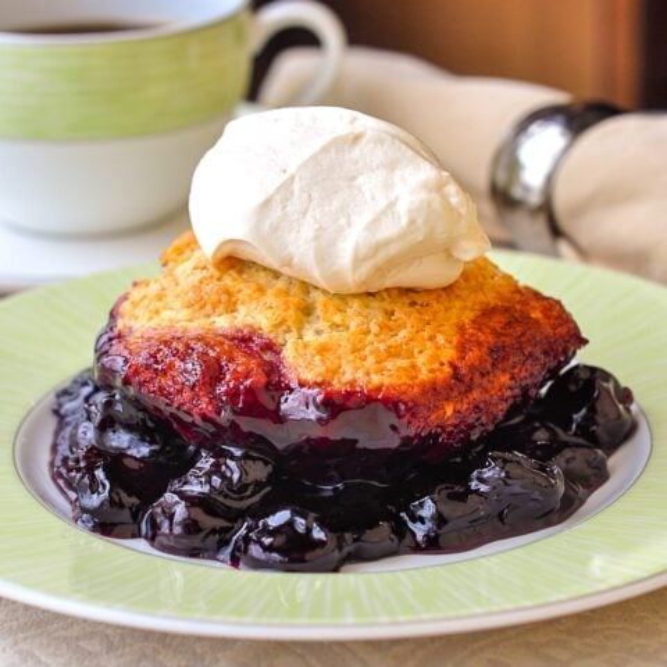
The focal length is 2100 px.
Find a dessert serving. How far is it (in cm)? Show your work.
Pixel: (331, 366)
Endpoints: (60, 391), (614, 378)
Apparent span = √((614 − 60)² + (391 − 378)²) = 554 px
Real span ≈ 11.8 cm
Distance from the camera = focal length × real span / apparent span = 2100 × 11.8 / 554 = 44.7 cm
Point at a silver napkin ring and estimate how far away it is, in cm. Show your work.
Pixel: (538, 170)
Endpoints: (512, 238), (564, 104)
Apparent span = √((564 − 512)² + (238 − 104)²) = 144 px
Real span ≈ 4.4 cm
Distance from the camera = focal length × real span / apparent span = 2100 × 4.4 / 144 = 64.2 cm
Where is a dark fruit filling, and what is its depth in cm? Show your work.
Pixel: (331, 481)
Endpoints: (64, 489), (606, 468)
Apparent span = √((606 − 64)² + (489 − 468)²) = 542 px
Real span ≈ 11.3 cm
Distance from the camera = focal length × real span / apparent span = 2100 × 11.3 / 542 = 43.8 cm
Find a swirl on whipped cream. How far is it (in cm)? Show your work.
Pixel: (334, 202)
Endpoints: (195, 174), (487, 238)
Apparent span = √((487 − 195)² + (238 − 174)²) = 299 px
Real span ≈ 6.4 cm
Distance from the camera = focal length × real span / apparent span = 2100 × 6.4 / 299 = 44.9 cm
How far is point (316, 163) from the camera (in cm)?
44.9
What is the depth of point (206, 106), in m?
0.662
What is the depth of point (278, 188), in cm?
44.6
